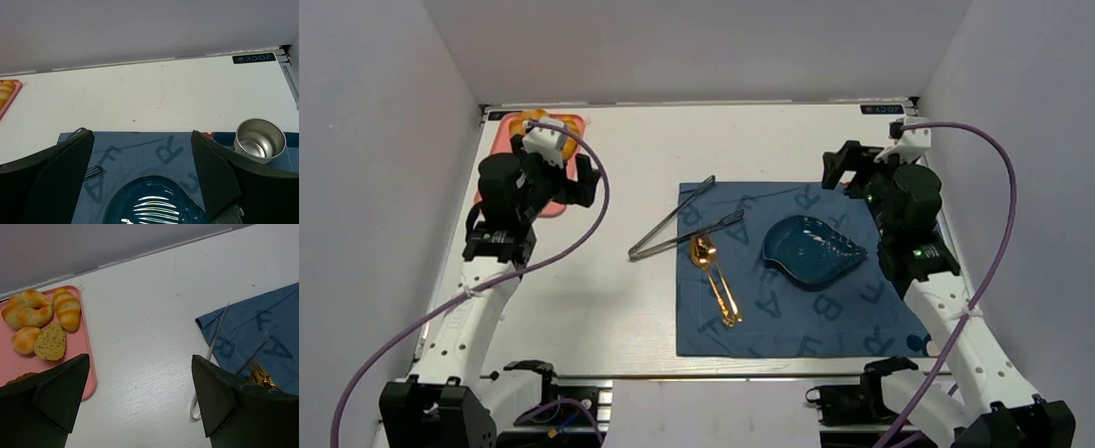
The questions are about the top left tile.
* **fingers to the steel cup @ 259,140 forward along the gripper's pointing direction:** 112 millimeters
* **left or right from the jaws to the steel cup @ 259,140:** right
